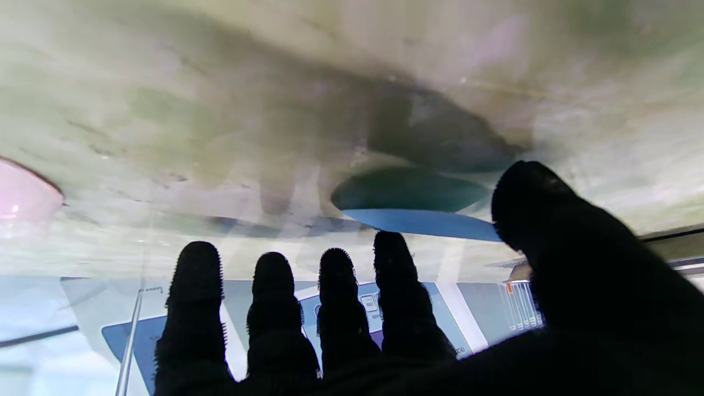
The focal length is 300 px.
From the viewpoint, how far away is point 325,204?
0.13 meters

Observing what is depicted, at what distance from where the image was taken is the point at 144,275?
30.2 cm

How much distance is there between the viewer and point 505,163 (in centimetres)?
10.4

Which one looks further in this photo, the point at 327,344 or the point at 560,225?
the point at 327,344

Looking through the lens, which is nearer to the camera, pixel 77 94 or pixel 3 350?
pixel 77 94

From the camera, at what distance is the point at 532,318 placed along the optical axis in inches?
31.58

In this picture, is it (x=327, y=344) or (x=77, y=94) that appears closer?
(x=77, y=94)

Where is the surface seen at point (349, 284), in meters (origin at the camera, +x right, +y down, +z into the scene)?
(0.000, 0.040, 0.139)

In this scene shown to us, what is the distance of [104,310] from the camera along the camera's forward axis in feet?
1.09

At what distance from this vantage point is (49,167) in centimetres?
8.9

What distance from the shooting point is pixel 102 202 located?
0.383ft

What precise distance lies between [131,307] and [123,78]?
1.258 feet

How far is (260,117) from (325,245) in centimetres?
14.4

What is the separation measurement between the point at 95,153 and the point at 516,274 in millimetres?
394

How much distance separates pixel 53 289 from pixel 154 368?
0.14 metres

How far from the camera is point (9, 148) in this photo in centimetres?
7.9

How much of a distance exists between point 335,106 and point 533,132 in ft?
0.19

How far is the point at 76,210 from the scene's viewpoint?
0.403 feet

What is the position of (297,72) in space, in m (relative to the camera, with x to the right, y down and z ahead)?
(-0.011, -0.025, 0.060)

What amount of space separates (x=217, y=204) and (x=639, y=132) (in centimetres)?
14.9

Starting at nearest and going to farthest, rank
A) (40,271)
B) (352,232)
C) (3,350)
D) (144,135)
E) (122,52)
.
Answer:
1. (122,52)
2. (144,135)
3. (352,232)
4. (40,271)
5. (3,350)

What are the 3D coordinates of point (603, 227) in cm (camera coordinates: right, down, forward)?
(5.2, 0.6, 6.1)

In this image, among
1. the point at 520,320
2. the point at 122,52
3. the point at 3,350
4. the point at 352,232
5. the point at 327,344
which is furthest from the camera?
the point at 520,320
